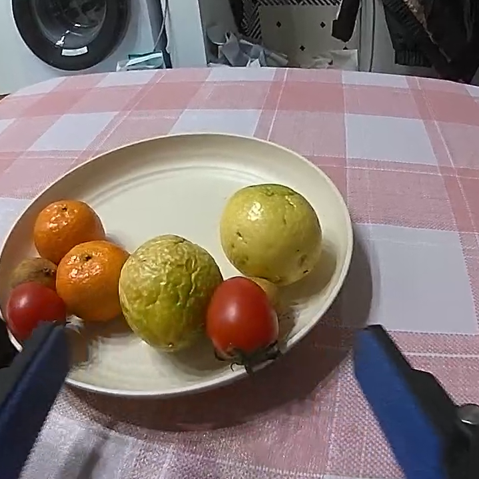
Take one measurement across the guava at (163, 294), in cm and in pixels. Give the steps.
True size: about 4.6 cm
Opposite edges: (146, 341), (185, 240)
Size in the image = sqrt((185 - 146)^2 + (341 - 240)^2) = 108 px
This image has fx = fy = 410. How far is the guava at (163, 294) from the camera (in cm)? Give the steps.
Depth = focal length * true size / size in the image = 410 * 4.6 / 108 = 17.5 cm
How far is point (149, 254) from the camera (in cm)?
16.9
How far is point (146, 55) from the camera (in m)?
1.183
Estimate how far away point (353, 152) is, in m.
0.301
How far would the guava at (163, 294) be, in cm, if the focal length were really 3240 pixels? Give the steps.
Depth = focal length * true size / size in the image = 3240 * 4.6 / 108 = 138.0 cm
